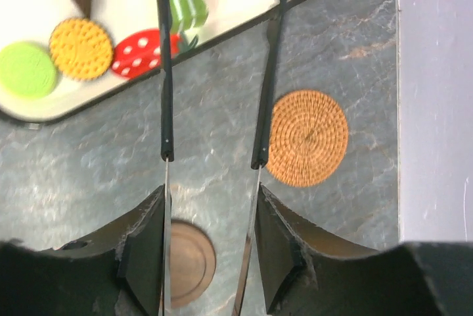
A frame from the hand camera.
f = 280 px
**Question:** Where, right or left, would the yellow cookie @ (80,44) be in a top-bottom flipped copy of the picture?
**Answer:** Left

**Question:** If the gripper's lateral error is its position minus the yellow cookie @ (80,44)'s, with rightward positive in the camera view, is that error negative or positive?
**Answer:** Positive

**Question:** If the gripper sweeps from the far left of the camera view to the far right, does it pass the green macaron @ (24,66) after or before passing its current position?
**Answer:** Before

